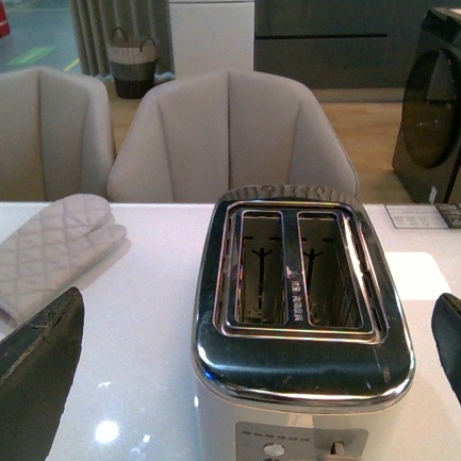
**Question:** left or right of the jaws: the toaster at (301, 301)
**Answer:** right

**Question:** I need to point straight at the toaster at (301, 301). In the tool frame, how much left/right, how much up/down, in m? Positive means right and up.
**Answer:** (0.050, -0.148)

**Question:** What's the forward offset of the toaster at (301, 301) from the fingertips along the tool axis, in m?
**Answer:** 0.164

